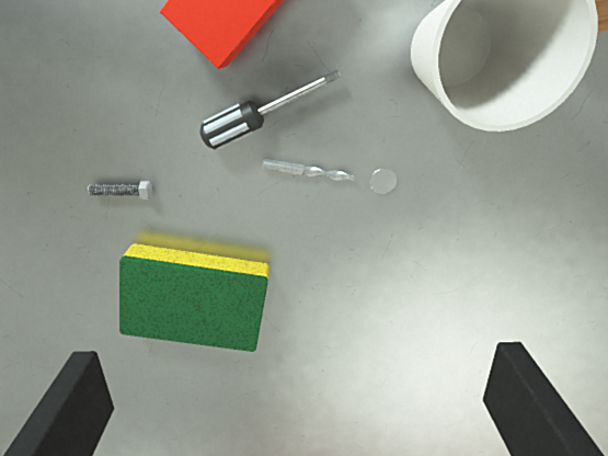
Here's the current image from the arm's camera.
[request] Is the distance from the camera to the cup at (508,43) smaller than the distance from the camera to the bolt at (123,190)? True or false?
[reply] true
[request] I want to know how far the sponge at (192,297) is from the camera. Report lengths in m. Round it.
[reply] approximately 0.30 m
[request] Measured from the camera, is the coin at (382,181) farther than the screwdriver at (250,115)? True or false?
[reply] true
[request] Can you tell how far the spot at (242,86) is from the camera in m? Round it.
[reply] approximately 0.26 m
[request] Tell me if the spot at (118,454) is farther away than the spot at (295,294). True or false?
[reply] true
